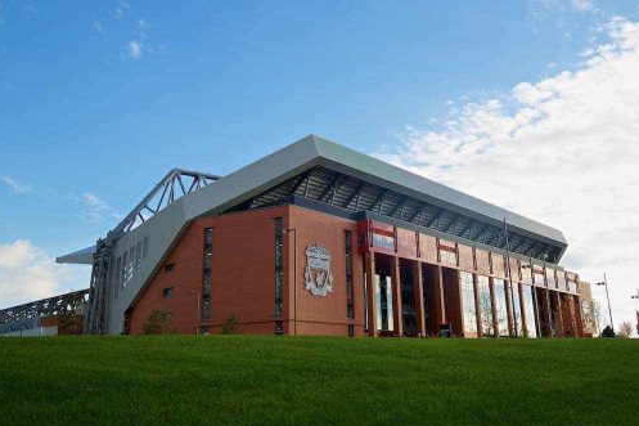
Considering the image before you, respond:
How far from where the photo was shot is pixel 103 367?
16.8 m

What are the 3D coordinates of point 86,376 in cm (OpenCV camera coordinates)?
(-545, 383, 1530)

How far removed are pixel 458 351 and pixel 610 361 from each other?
5.38 metres

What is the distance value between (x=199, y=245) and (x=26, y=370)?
5349cm

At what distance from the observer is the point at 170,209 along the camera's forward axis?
73851 mm

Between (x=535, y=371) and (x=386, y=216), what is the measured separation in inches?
2088

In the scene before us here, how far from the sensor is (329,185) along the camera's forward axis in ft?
233

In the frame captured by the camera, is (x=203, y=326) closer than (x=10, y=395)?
No

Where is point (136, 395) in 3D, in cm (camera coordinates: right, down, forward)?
(-382, 382, 1362)

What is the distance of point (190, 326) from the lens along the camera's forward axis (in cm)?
6666

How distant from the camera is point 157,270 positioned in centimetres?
7500

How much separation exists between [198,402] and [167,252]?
202 ft

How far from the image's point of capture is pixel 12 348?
2065cm

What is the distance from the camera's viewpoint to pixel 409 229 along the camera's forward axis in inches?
2953

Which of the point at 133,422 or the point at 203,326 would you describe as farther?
the point at 203,326

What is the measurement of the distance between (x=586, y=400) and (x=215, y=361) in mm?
10172

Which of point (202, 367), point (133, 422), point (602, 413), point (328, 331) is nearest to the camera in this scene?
point (133, 422)

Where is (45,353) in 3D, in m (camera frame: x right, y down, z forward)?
(-8.13, 4.17, 19.43)

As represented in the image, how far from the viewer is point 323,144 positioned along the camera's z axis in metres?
65.1

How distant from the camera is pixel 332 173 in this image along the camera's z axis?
6945cm

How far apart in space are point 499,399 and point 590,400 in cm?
242

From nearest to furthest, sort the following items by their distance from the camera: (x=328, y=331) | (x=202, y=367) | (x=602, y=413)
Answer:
(x=602, y=413)
(x=202, y=367)
(x=328, y=331)

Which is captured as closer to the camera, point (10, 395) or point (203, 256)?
point (10, 395)
